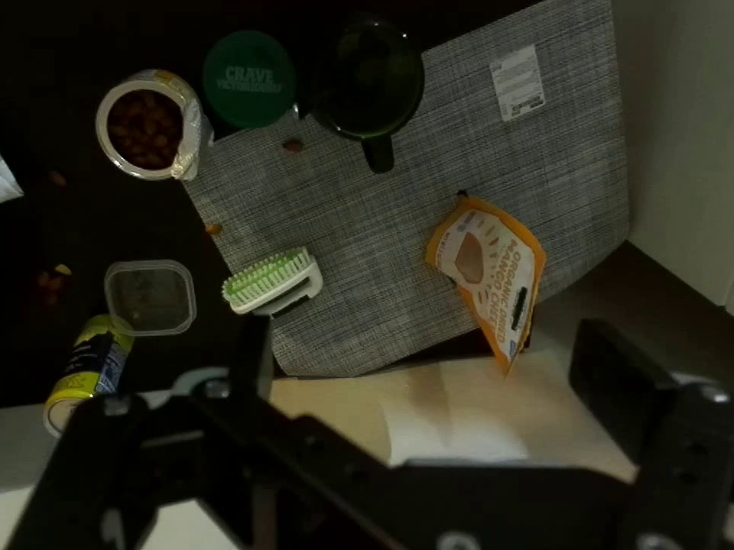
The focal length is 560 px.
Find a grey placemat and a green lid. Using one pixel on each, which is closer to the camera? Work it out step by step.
Grey placemat: pixel (540, 163), depth ≈ 58.8 cm
Green lid: pixel (248, 69), depth ≈ 51.4 cm
Depths: 51.4 < 58.8
Closer: green lid
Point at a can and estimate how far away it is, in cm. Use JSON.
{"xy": [102, 346], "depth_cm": 57.4}
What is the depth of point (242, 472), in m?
0.10
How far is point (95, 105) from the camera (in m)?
0.52
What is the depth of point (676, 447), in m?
0.09
